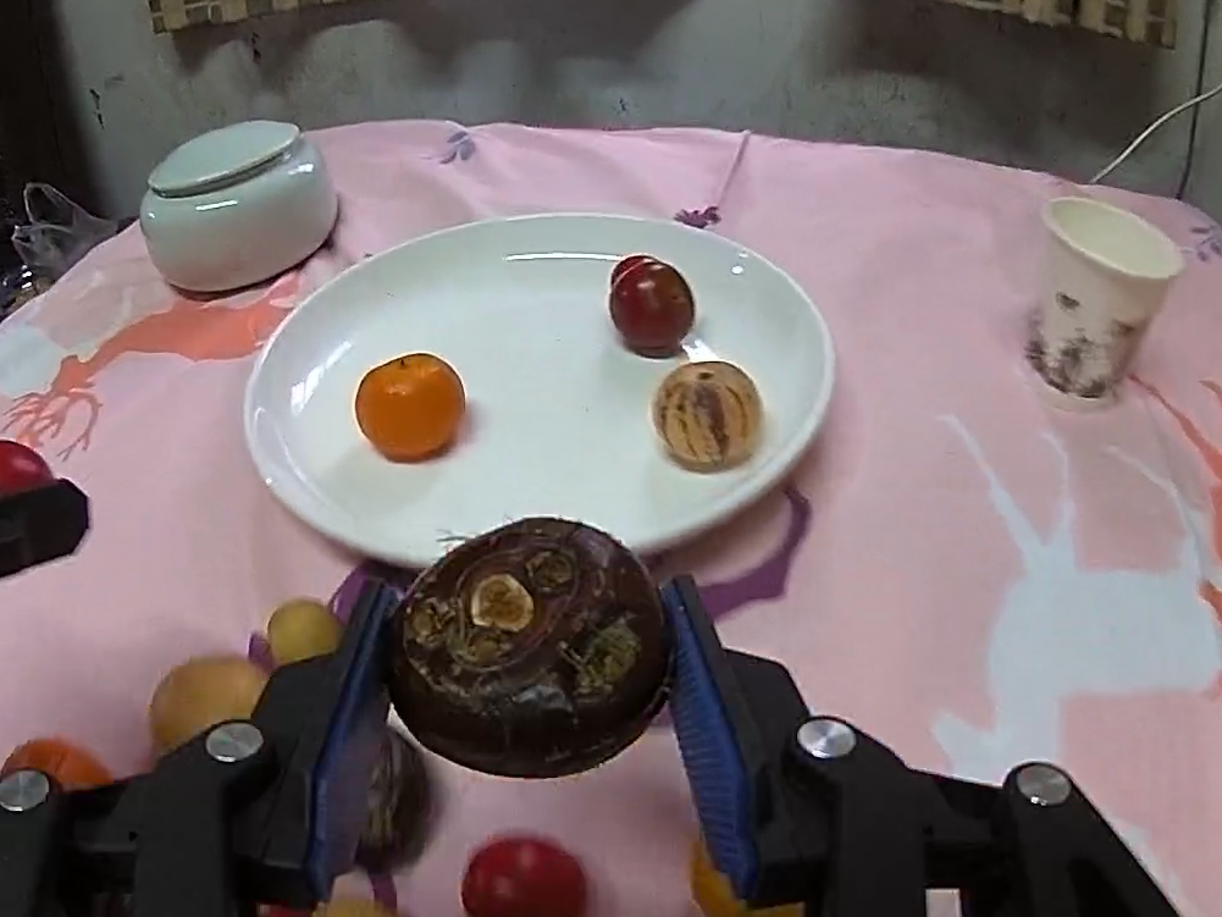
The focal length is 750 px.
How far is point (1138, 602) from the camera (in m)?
0.204
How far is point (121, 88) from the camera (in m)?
1.281
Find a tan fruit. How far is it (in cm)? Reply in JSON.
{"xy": [200, 692], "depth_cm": 20.1}
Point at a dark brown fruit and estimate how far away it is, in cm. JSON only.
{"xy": [532, 637], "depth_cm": 10.0}
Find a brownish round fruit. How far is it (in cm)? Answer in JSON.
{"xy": [709, 401], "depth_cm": 26.9}
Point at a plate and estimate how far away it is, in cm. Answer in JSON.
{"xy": [506, 296], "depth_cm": 40.3}
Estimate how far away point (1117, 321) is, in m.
0.250
